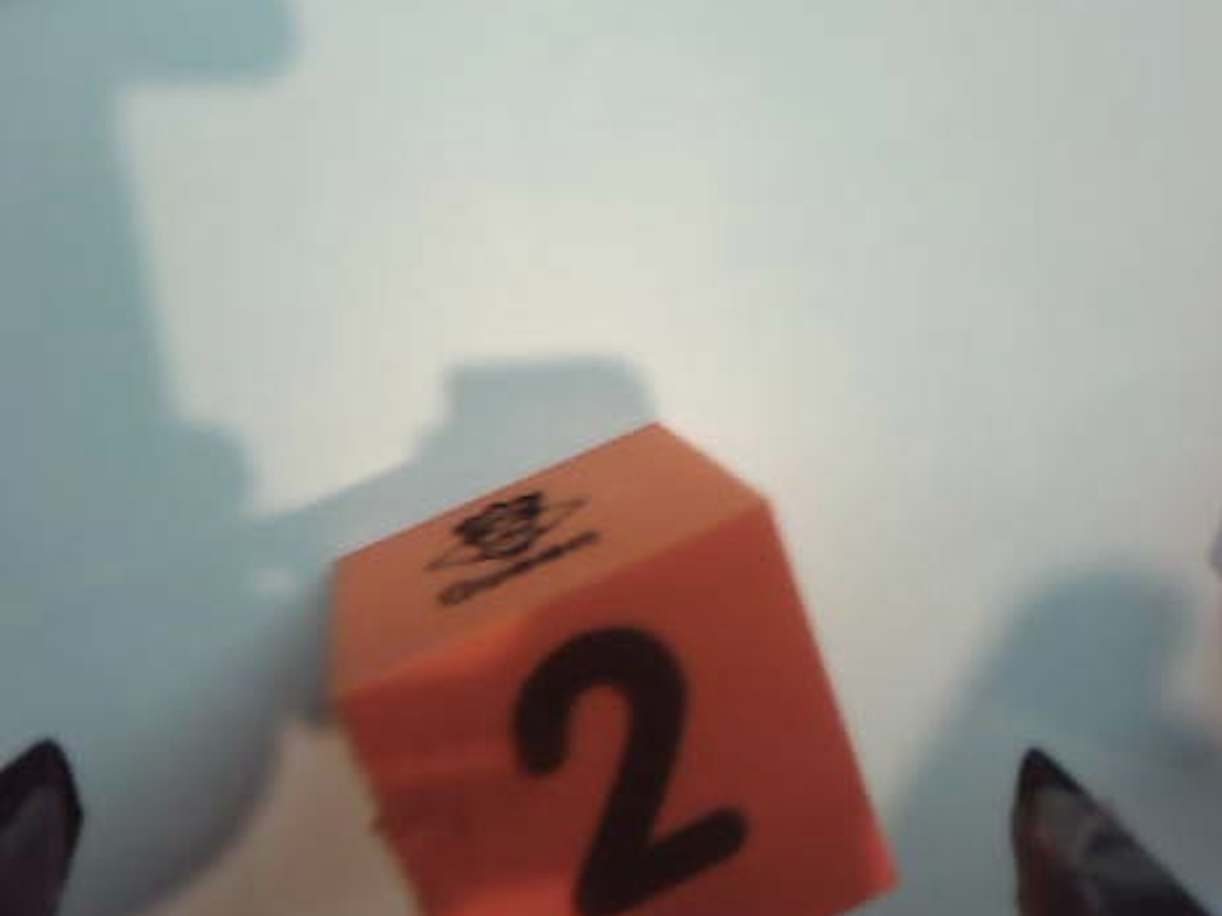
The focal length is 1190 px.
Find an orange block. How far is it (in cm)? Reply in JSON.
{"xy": [584, 698], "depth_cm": 13.1}
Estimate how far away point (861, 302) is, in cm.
19.1
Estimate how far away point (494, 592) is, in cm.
13.7
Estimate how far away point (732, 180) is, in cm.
18.4
